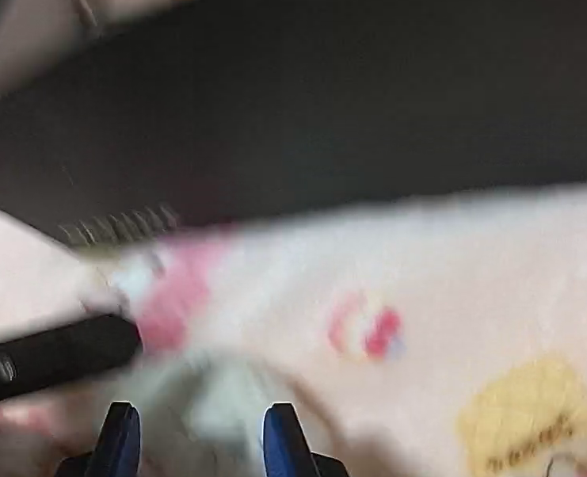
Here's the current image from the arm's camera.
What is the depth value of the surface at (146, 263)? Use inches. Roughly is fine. 8 in
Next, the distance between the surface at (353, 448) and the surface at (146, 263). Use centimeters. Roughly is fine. 11 cm
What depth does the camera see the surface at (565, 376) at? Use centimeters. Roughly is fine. 12 cm
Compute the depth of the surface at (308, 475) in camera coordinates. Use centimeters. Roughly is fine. 8 cm
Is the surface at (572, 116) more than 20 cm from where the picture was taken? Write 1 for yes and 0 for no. 0
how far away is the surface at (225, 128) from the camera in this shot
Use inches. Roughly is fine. 6 in
